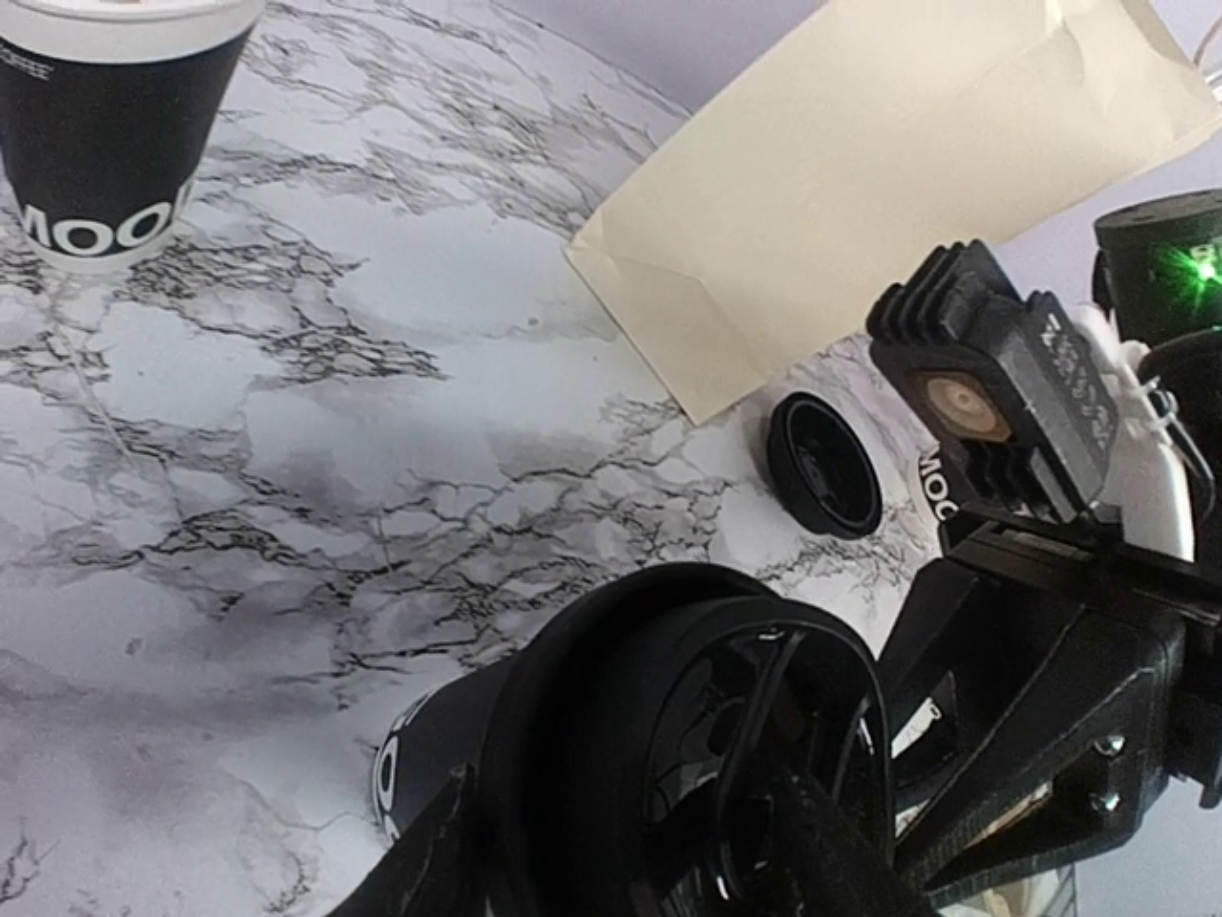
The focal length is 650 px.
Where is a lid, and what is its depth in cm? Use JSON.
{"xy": [825, 478], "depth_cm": 33.6}
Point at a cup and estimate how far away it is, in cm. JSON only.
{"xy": [90, 201], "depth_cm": 12.5}
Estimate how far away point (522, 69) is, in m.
0.316
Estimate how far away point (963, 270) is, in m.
0.102
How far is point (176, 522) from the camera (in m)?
0.145
